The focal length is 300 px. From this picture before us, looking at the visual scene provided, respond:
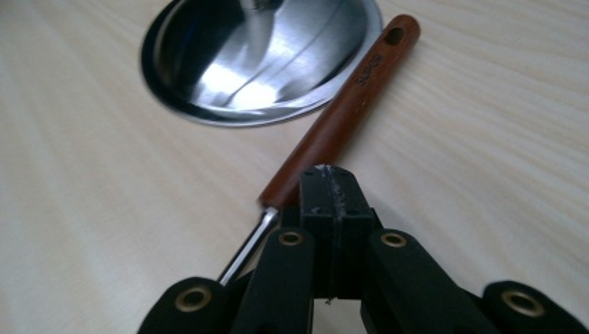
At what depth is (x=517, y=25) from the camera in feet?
0.547

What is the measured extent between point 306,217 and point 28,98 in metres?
0.200

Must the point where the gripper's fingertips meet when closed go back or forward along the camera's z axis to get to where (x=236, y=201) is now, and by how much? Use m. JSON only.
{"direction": "forward", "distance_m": 0.019}

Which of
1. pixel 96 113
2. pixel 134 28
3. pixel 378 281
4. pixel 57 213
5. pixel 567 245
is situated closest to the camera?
pixel 378 281

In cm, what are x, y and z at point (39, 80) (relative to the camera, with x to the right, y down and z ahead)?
(-15.8, -5.4, 18.6)

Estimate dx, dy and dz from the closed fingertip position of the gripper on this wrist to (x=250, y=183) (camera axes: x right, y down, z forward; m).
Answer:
(-0.028, 0.001, 0.023)

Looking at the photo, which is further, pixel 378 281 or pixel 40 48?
pixel 40 48

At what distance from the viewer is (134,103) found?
0.167 meters

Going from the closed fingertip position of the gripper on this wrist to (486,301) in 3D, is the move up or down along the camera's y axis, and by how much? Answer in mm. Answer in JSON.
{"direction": "down", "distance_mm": 17}

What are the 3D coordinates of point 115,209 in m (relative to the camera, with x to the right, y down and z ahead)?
(-0.080, 0.019, 0.135)

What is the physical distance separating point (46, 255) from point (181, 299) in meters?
0.113

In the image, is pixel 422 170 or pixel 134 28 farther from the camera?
pixel 134 28

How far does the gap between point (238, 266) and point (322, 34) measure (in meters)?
0.135

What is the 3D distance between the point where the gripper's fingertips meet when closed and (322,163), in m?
0.008

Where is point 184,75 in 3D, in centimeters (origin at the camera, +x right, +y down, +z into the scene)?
(-6.2, -5.2, 17.1)

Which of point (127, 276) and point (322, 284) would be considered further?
point (127, 276)

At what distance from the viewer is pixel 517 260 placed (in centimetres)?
10.8

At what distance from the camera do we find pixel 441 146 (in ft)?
0.440

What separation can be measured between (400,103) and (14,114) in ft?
0.705

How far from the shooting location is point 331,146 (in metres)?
0.114

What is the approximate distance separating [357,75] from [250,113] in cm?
5.5

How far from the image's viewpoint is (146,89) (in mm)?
171

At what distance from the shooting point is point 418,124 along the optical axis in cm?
14.1

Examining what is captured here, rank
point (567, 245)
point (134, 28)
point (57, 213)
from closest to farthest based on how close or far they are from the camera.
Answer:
point (567, 245), point (57, 213), point (134, 28)

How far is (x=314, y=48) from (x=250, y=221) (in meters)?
0.105

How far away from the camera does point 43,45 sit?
20.3 centimetres

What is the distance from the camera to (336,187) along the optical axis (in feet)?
0.274
